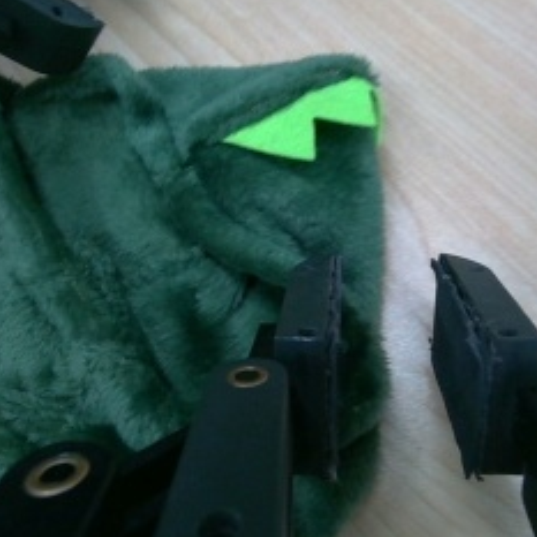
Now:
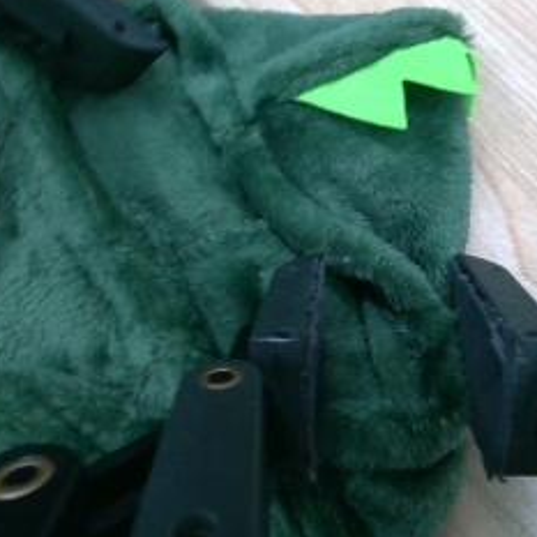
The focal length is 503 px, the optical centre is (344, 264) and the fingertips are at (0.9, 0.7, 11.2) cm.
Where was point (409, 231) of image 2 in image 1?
[326, 249]
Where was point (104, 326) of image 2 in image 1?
[50, 347]
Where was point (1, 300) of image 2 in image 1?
out of view
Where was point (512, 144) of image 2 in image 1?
[424, 164]
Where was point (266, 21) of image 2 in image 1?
[200, 77]
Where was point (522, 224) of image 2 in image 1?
[433, 236]
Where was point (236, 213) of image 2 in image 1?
[173, 242]
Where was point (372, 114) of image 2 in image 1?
[287, 148]
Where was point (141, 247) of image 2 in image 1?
[82, 277]
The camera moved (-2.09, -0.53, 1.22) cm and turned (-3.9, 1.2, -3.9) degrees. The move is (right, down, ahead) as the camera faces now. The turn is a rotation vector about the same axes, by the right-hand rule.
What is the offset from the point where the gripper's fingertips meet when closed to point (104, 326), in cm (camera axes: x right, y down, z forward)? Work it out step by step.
In image 1: (50, 347)
Lens distortion: small
Corrected for the turn = (50, 347) rotated by (3.9, -1.2, 3.9) degrees = (34, 292)
Parallax in x = 34 - 104 = -70 px
Pixels from centre = 34 - 344 = -310 px
Depth = (focal length * move right - pixels from centre * move ahead) / parallax = (503 * (-2.09) - (-310) * 1.22) / (-70) = (-1051.27 - (-378.2)) / (-70) = -673.07 / (-70) = 9.6 cm
Right of the camera = (x - centre x) * depth / focal length = (104 - 344) * 9.6 / 503 = -4.6 cm
Down from the camera = (y - centre y) * depth / focal length = (326 - 264) * 9.6 / 503 = 1.2 cm
Offset = (right, down, depth) - fingertips = (-4.6, 1.2, 9.6) - (0.9, 0.7, 11.2) = (-5.5, 0.5, -1.6) cm
Between the fingers? no
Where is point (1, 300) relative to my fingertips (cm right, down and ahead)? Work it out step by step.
In image 1: out of view, so can't triangulate
Depth ≈ 8.5 cm
Right of the camera = (x - centre x) * depth / focal length = (1 - 344) * 8.5 / 503 = -5.8 cm
Down from the camera = (y - centre y) * depth / focal length = (300 - 264) * 8.5 / 503 = 0.6 cm
Offset = (right, down, depth) - fingertips = (-5.8, 0.6, 8.5) - (0.9, 0.7, 11.2) = (-6.7, -0.1, -2.7) cm
Between the fingers? no
